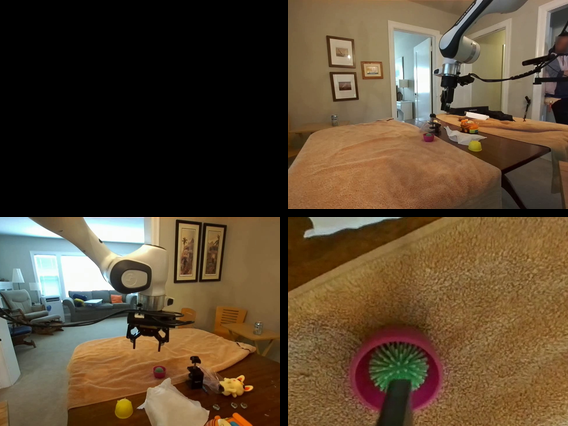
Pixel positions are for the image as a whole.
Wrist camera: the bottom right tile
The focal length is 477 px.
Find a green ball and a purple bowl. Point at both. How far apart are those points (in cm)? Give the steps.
Green ball: pixel (398, 361), depth: about 30.2 cm
Purple bowl: pixel (359, 381), depth: about 30.4 cm
Offset across the image: about 2.8 cm
Depth offset = 30.4 - 30.2 = 0.2 cm
Distance = sqrt(offset across the image^2 + depth offset^2) = sqrt(2.8^2 + 0.2^2) = 2.8 cm
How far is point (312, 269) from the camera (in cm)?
30.7
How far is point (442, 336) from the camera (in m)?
0.331
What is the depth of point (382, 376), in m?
0.304
